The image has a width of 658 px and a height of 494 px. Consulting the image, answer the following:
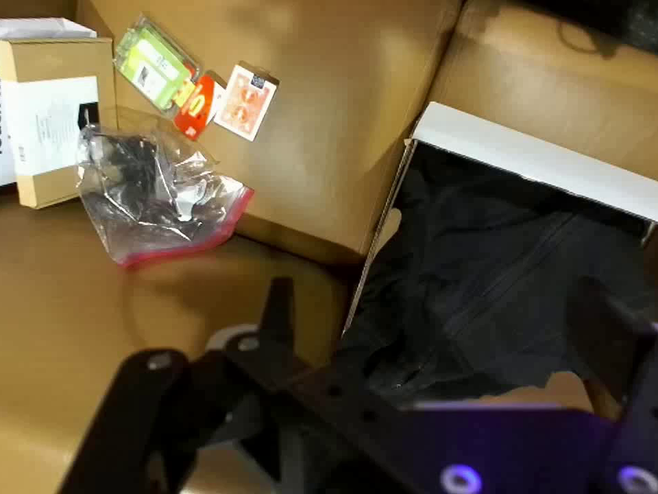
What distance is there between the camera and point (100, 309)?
0.666 m

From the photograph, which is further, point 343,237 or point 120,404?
point 343,237

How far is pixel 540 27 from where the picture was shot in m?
0.730

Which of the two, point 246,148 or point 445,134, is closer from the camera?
point 445,134

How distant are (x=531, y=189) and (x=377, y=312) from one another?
0.258 m

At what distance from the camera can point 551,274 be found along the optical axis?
2.093 feet

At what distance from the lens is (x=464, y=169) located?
2.225ft

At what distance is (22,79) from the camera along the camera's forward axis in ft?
2.249

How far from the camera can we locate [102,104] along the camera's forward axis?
80.9 centimetres

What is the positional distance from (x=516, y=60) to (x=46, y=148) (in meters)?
0.709

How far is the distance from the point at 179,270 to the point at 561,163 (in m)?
0.566

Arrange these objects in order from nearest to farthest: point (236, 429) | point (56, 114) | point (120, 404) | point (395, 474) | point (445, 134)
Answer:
1. point (395, 474)
2. point (120, 404)
3. point (236, 429)
4. point (445, 134)
5. point (56, 114)

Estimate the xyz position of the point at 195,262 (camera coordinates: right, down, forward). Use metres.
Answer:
(-0.213, 0.025, 0.804)

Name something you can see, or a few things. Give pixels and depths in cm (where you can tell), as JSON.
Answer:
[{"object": "green packet", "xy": [153, 65], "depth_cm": 78.9}, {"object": "red card box", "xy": [246, 102], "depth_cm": 77.7}, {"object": "clear zip bag", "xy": [165, 199]}, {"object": "brown box", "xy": [53, 123], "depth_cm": 75.0}]

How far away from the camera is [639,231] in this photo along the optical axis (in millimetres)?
614

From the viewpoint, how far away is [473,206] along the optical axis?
2.244 ft

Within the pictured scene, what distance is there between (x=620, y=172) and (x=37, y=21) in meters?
0.863

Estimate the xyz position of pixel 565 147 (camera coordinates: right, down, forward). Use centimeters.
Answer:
(36.3, -15.3, 76.7)
